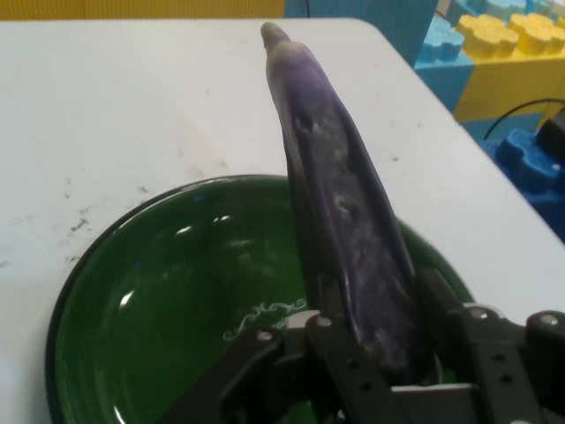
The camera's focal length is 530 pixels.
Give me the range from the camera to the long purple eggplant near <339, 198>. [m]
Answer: Around 0.190 meters.
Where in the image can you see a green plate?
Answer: <159, 299>
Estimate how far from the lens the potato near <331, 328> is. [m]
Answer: I can't answer that: there isn't a potato in the photo.
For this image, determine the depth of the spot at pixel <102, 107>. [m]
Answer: Around 0.415 meters.
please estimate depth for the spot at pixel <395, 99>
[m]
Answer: Around 0.498 meters.
